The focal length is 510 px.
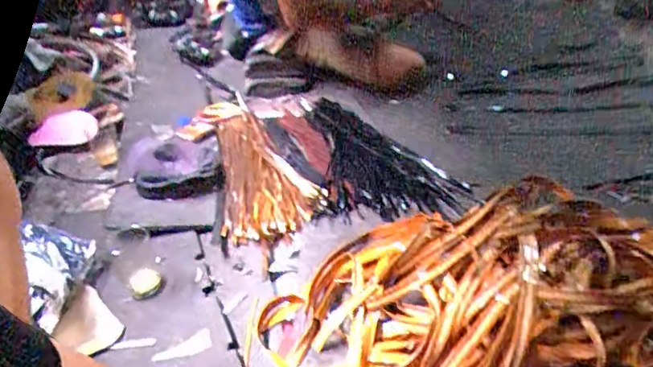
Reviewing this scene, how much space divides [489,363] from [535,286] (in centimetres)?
11.5

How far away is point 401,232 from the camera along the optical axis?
2.608 feet

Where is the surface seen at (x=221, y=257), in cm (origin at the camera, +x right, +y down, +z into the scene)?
(-17.9, 12.7, 87.5)

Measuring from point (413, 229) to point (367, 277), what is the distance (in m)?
0.103

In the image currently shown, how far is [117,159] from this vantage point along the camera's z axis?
1.214 m

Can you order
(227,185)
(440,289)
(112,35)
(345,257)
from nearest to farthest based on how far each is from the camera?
1. (440,289)
2. (345,257)
3. (227,185)
4. (112,35)

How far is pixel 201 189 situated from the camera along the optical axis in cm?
110.6

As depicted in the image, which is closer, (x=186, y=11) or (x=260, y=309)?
(x=260, y=309)

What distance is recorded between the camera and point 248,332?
72.3 cm

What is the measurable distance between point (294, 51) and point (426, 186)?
69.7 centimetres

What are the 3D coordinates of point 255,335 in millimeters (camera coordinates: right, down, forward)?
(-99, 211, 717)

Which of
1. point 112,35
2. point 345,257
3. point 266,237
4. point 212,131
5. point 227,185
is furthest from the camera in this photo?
point 112,35

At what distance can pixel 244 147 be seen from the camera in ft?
4.057

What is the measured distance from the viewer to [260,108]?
4.955 feet

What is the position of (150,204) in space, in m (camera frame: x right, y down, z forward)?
(-0.359, 0.042, 1.051)

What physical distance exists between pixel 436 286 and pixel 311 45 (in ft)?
2.854

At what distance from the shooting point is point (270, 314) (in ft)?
2.459

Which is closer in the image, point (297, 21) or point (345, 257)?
point (345, 257)

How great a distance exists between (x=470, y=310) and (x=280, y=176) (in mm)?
557

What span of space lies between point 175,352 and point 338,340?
22.9 cm

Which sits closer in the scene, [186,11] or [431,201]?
[431,201]

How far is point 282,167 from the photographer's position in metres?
1.097

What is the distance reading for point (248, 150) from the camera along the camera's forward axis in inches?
48.06
